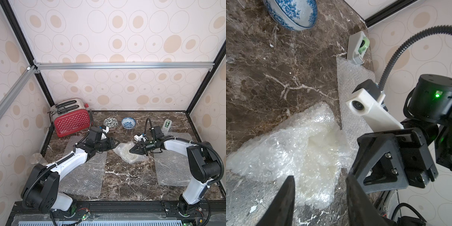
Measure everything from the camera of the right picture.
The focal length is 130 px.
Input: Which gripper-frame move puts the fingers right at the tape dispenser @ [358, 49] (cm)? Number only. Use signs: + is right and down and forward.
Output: 13.2, -5.1, 42.6
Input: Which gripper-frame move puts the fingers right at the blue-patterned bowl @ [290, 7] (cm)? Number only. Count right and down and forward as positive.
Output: -6.1, -13.7, 27.1
